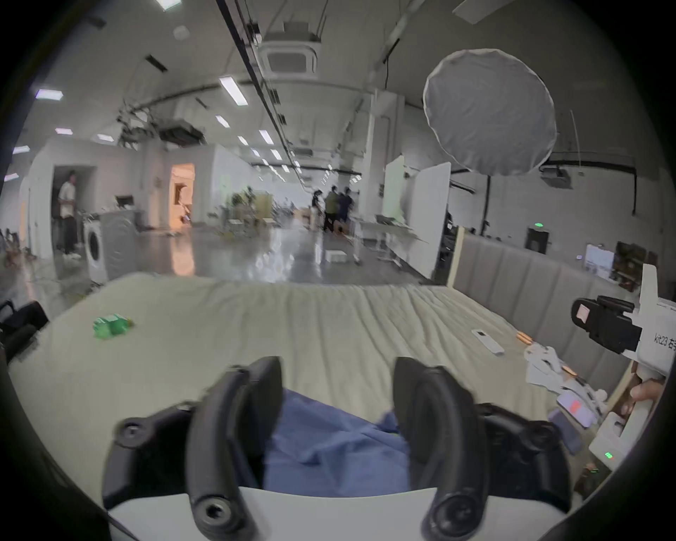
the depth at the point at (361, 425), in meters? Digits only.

0.30

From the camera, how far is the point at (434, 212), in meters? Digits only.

2.74

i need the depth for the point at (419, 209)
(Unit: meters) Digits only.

3.24

